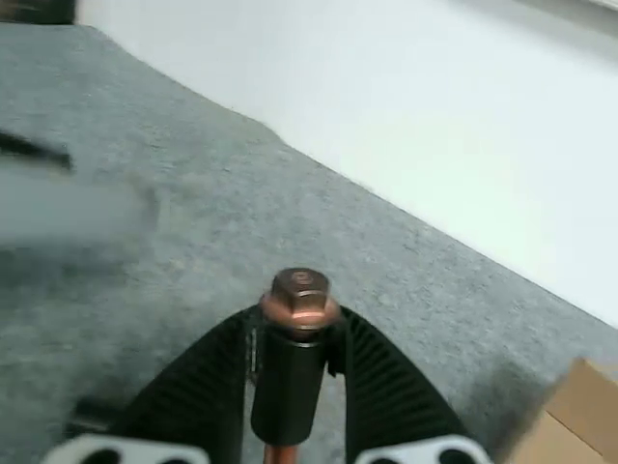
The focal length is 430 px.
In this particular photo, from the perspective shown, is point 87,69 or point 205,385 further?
point 87,69

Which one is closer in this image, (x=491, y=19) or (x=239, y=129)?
(x=491, y=19)

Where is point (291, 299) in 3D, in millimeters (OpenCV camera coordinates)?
(-8, 17, 110)

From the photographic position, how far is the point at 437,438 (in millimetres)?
80

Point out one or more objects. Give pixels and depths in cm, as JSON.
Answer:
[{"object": "black sleeve", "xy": [288, 382], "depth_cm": 11.4}, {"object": "copper bolt", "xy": [301, 291], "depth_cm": 11.0}]

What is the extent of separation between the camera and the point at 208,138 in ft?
1.528

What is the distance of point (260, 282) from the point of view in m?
0.310

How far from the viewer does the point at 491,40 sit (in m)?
0.387

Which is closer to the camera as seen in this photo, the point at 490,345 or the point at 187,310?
the point at 187,310

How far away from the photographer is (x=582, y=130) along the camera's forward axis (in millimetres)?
377

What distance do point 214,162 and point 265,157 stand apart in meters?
0.064

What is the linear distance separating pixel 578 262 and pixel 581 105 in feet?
0.473

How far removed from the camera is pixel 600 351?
0.375 metres

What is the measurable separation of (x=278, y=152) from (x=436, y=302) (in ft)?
0.811

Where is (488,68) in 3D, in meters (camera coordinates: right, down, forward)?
(0.151, -0.148, 0.395)

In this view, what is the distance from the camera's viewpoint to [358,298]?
13.07 inches

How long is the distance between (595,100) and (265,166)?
305 mm

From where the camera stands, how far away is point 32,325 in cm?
22.7
